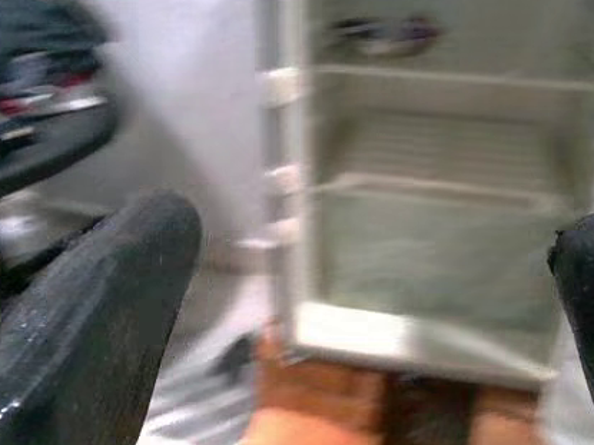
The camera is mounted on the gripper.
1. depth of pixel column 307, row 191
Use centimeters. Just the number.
78.5
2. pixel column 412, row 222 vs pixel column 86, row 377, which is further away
pixel column 412, row 222
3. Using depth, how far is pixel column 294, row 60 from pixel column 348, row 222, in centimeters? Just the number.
27.5
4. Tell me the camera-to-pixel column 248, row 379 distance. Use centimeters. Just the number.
110.3
